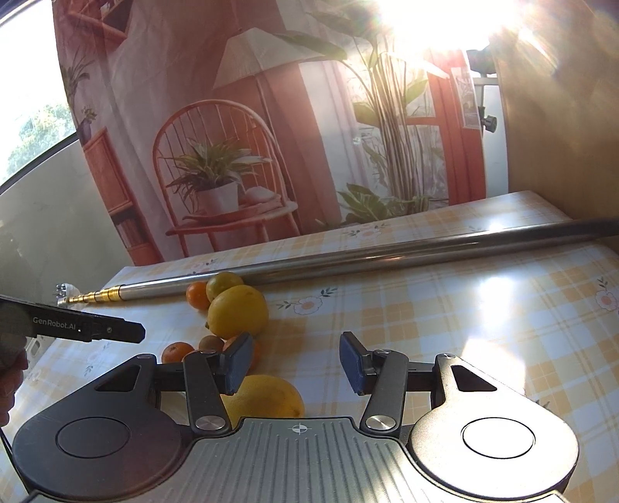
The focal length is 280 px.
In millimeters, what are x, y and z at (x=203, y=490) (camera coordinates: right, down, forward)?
(-16, 38, 37)

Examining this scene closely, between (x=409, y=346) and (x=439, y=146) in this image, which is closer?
(x=409, y=346)

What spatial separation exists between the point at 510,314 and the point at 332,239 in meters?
0.282

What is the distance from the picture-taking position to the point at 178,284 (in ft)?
1.326

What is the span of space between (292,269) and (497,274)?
235 mm

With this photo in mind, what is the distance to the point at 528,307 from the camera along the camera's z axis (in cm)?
19.9

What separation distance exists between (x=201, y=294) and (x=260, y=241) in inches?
19.87

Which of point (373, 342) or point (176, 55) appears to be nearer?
point (373, 342)

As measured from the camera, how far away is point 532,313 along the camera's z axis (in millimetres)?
191

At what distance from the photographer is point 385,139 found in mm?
597

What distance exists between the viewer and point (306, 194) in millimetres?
738

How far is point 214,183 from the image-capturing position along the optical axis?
0.776m

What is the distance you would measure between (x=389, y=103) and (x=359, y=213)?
11.52 inches

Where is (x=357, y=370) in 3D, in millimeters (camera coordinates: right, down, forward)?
(22, 36, 100)

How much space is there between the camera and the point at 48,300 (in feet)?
3.423

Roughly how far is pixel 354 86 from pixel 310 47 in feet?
0.452

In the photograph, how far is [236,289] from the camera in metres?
0.279

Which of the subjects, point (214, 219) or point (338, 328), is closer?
point (338, 328)

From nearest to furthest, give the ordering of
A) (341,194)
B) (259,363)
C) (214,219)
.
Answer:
1. (259,363)
2. (341,194)
3. (214,219)

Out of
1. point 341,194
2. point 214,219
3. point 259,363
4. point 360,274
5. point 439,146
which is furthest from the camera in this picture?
point 214,219

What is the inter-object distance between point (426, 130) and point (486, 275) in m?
0.449

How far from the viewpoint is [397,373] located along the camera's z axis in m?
0.079

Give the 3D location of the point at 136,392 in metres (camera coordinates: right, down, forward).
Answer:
(-0.042, 0.032, 0.063)
